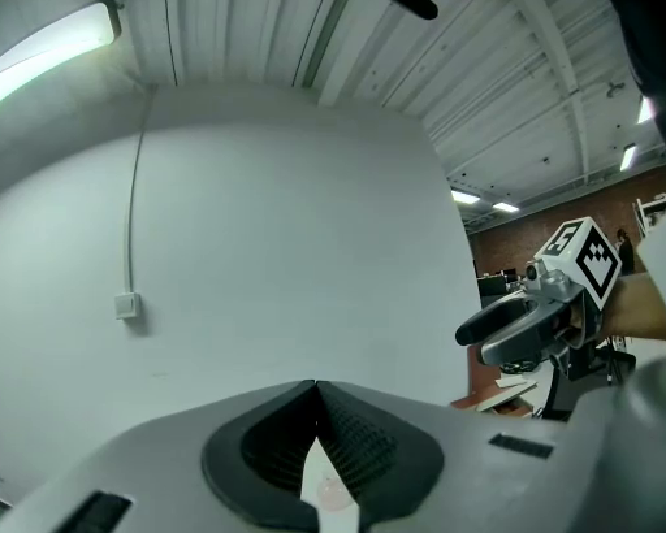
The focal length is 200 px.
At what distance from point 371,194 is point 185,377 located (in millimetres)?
1178

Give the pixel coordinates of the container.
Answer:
[334,498]

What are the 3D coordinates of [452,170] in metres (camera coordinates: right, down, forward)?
(1.605, -1.305, 2.366)

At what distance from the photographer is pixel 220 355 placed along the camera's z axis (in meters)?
0.595

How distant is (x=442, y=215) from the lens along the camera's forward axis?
125.2 cm

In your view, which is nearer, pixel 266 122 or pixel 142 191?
pixel 142 191

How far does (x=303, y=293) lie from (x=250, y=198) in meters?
0.457

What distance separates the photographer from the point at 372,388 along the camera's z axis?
0.797 m

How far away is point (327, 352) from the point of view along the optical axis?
752mm

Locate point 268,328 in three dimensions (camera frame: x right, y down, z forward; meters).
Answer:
(-0.241, 0.231, 0.687)

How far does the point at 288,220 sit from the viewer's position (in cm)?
81.1

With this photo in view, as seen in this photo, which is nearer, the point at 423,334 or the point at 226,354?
the point at 226,354

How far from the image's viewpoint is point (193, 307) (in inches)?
23.45

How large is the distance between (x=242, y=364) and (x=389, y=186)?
1.154 metres

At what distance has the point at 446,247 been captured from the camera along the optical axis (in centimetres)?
119.6

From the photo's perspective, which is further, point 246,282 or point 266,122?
point 266,122

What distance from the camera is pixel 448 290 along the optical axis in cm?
112.1

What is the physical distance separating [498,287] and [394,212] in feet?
8.678
